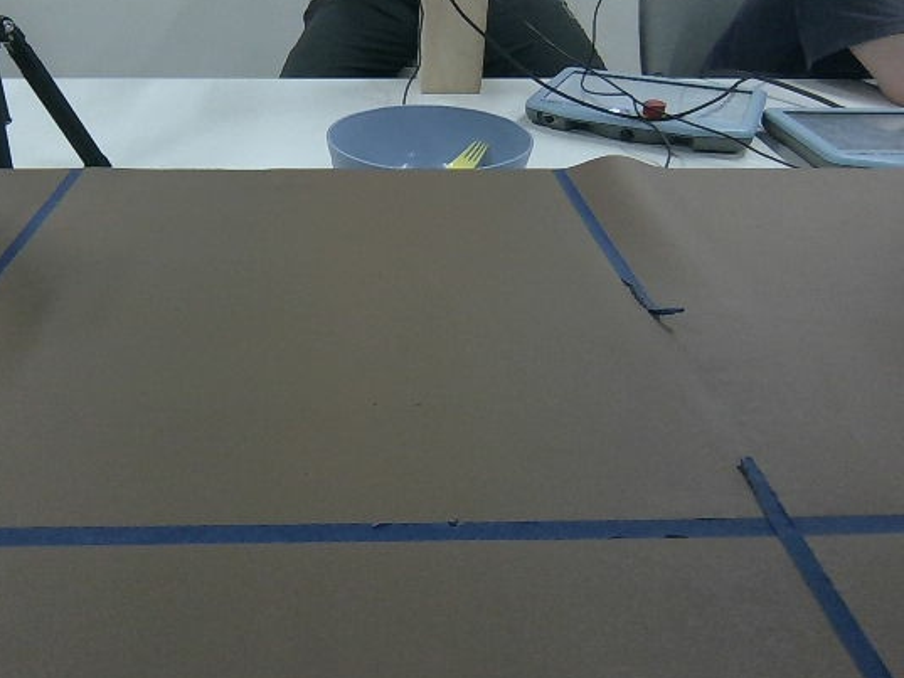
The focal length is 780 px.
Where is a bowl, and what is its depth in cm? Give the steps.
Position in the image: (416, 135)
Opposite edges: (327, 135), (531, 137)
Size in pixels = sqrt((531 - 327)^2 + (137 - 135)^2) = 204 px
Physical size: about 19.7 cm
Distance = focal length * physical size / size in pixels = 780 * 19.7 / 204 = 75.3 cm
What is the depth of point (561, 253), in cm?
52.6
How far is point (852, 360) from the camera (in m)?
0.42
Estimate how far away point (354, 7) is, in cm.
143.7
